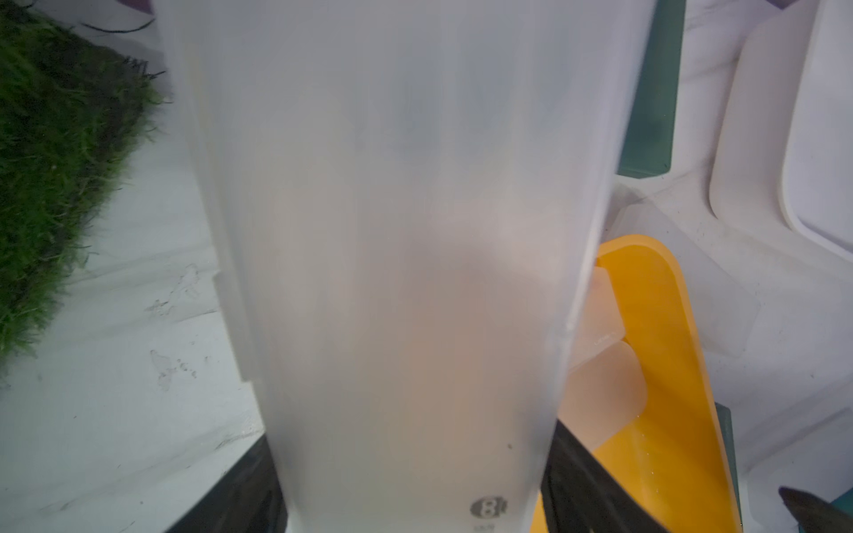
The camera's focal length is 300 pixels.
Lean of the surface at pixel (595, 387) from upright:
90 degrees
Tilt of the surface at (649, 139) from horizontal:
2 degrees
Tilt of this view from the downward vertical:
15 degrees
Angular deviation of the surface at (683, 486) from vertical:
6 degrees
